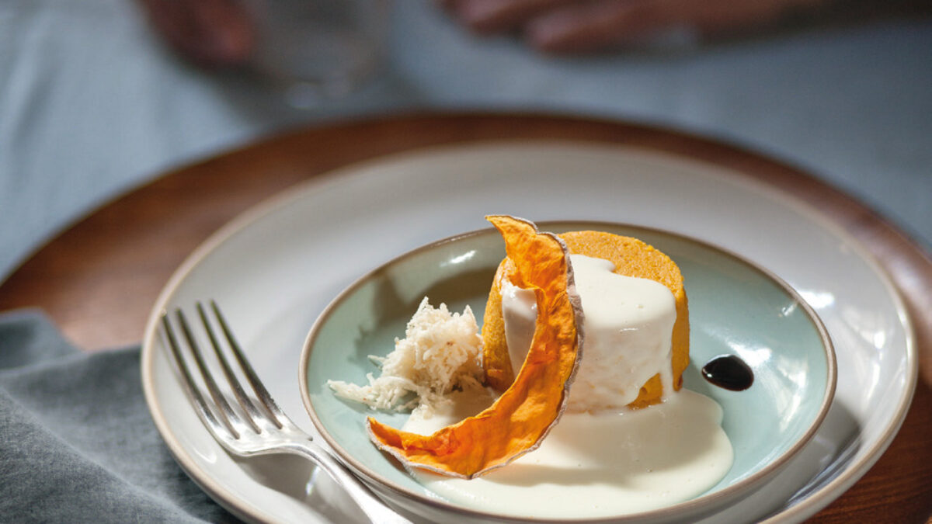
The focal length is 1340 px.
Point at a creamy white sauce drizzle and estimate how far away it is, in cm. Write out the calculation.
Location: (599, 414)
Edge pixels: (493, 511), (675, 319)
Size in the image = sqrt((675 - 493)^2 + (511 - 319)^2) = 265 px
True size ≈ 8.6 cm
Depth = focal length * true size / size in the image = 1340 * 8.6 / 265 = 43.5 cm
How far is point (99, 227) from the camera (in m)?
0.569
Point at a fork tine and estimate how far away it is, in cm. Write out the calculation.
Location: (209, 379)
Edge pixels: (175, 310), (238, 437)
Size in the image = sqrt((238 - 175)^2 + (437 - 310)^2) = 142 px
True size ≈ 4.7 cm
Depth = focal length * true size / size in the image = 1340 * 4.7 / 142 = 44.4 cm
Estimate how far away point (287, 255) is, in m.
0.533
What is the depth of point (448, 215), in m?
0.561
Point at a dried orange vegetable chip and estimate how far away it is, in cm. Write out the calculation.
Location: (530, 383)
Edge pixels: (456, 474), (568, 253)
Size in the image = sqrt((568 - 456)^2 + (474 - 253)^2) = 248 px
True size ≈ 7.8 cm
Depth = focal length * true size / size in the image = 1340 * 7.8 / 248 = 42.1 cm
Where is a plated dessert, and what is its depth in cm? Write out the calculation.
Location: (555, 384)
Edge pixels: (340, 395), (709, 398)
Size in the image = sqrt((709 - 340)^2 + (398 - 395)^2) = 369 px
True size ≈ 12.1 cm
Depth = focal length * true size / size in the image = 1340 * 12.1 / 369 = 43.9 cm
